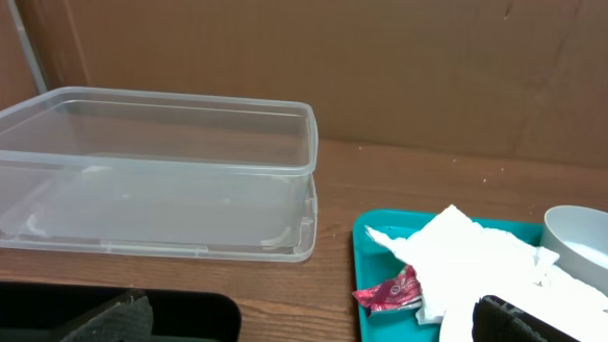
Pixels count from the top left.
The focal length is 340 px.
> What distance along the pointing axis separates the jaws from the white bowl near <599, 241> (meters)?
0.245 meters
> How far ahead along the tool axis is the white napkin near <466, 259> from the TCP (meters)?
0.199 meters
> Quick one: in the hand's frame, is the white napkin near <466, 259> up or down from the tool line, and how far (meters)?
0.137 meters down
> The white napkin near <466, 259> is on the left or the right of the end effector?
right
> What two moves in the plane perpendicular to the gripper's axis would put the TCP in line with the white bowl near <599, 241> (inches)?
12.7 inches right and 5.8 inches down
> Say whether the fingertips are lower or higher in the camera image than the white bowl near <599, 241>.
lower
